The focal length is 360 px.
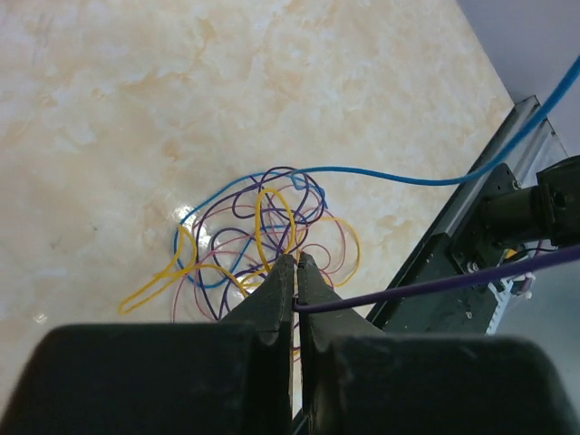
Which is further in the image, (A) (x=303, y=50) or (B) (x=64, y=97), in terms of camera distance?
(A) (x=303, y=50)

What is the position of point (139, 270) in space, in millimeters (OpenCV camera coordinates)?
(-99, 34, 225)

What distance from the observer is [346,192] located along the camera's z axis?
333 millimetres

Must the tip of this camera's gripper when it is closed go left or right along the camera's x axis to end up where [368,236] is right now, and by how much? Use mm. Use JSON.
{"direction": "right", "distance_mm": 69}

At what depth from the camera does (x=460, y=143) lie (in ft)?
1.499

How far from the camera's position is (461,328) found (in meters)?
0.369

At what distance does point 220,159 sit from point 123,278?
4.32 inches

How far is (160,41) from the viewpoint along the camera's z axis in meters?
0.264

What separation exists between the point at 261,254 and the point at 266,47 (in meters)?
0.187

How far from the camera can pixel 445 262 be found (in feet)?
1.266

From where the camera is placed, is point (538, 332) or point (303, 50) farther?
point (538, 332)

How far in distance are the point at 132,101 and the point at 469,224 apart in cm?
37.1

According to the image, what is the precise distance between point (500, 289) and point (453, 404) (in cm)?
46.9

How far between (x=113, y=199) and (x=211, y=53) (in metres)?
0.145

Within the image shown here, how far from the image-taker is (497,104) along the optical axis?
0.535m

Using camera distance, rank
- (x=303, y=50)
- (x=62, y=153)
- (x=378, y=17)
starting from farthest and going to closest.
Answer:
(x=378, y=17) > (x=303, y=50) > (x=62, y=153)

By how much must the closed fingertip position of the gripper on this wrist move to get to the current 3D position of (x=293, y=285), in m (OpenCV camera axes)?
(-0.001, 0.001, -0.041)

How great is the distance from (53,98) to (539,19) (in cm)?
65.3

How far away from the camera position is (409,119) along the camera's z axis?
0.408 meters

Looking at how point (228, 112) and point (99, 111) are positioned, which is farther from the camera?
point (228, 112)

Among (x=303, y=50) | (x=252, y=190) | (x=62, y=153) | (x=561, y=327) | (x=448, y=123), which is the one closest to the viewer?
(x=62, y=153)

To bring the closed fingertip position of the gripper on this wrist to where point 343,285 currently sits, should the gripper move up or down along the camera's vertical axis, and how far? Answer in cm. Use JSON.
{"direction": "down", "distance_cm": 3.9}

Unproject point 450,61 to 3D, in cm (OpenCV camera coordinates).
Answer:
(21.6, -21.7, 48.6)

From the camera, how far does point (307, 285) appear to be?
0.105m

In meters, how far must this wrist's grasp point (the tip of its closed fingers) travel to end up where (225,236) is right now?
0.123

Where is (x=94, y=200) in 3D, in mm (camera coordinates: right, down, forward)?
(-125, -11, 220)

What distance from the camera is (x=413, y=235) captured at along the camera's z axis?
14.65 inches
